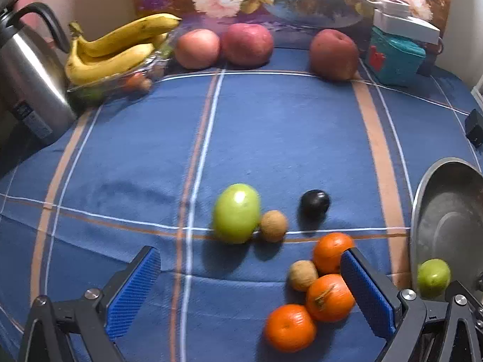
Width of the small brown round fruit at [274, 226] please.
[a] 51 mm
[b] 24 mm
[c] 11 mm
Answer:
b
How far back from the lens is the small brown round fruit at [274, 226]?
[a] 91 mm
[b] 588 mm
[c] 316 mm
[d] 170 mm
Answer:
d
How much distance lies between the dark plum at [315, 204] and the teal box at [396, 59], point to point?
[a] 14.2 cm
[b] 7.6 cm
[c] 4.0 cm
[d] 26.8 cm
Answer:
d
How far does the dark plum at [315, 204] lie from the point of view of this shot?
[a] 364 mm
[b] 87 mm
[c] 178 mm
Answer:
c
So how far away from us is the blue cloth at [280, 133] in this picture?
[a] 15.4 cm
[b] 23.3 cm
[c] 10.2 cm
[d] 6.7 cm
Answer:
b
